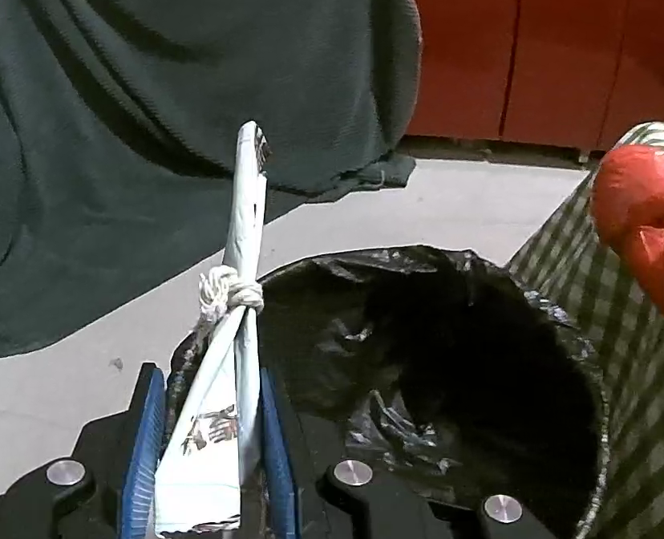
Input: Guess how far the lined bin seen at (437, 382) is from the lens. Use m. No need to be exact. Leave out the unit.
Output: 0.32
Input: Where along the depth axis is the surface at (209, 207), counting from the camera, in m? No need to be exact. Leave out the unit.
Output: 1.15
Input: Please identify which of the tied wrapper seen at (236, 366) and the surface at (213, 523) is nearest the camera.
Output: surface at (213, 523)
Input: Quick one: depth of the surface at (474, 210), in m? No need to be exact. Leave out the unit.
Output: 1.20
Input: which one is more distant the surface at (342, 407) or the surface at (50, 8)
Output: surface at (50, 8)
Input: Distance from camera to the surface at (84, 283) minus distance to the surface at (364, 396): what is it, in m? No need to be exact. Leave out the unit.
Output: 0.64
Input: Estimate the true distance between the tied wrapper seen at (236, 366) and the lined bin seen at (437, 382). Use m. No need to be exact. Leave out the unit.
Output: 0.23
